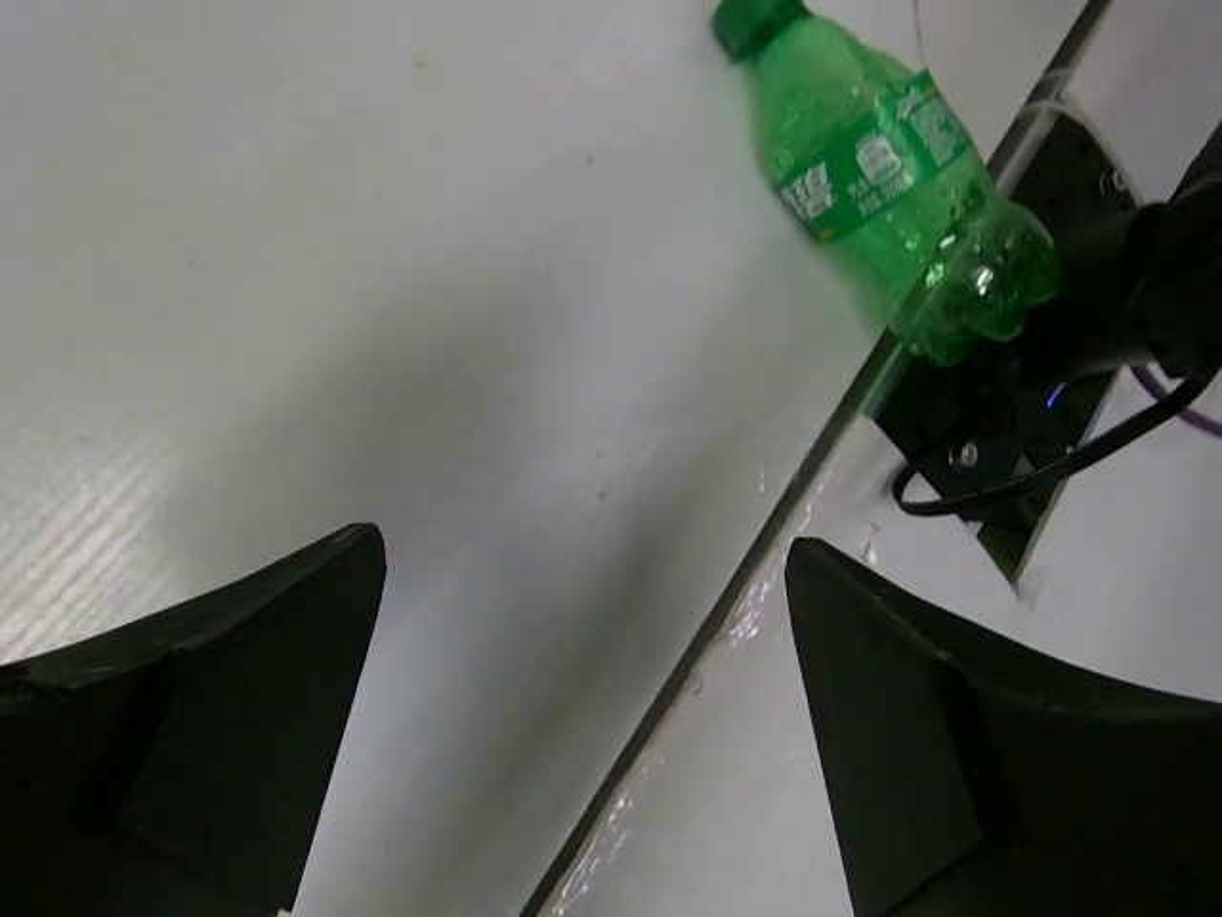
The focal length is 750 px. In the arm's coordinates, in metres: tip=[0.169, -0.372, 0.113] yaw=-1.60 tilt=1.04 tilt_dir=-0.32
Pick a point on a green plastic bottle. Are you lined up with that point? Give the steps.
Green plastic bottle: at (867, 153)
Going straight down, the gripper lands at: (457, 540)
Error right in the picture ~ 0.125 m
Error up in the picture ~ 0.133 m
Picture right, in the arm's axes = (cos(yaw), sin(yaw)) = (cos(-1.60), sin(-1.60)) = (-0.029, -1.000)
Picture up, in the arm's axes = (-sin(yaw), cos(yaw)) = (1.000, -0.029)
Move = error right * picture right + error up * picture up = 0.125 * (-0.029, -1.000) + 0.133 * (1.000, -0.029) = (0.129, -0.129) m
Goal = tip + move = (0.169, -0.372) + (0.129, -0.129) = (0.298, -0.501) m
Length of the move = sqrt(0.129**2 + (-0.129)**2) = 0.182 m
Lined up (within 0.02 m)? 0.182 >= 0.02, so no
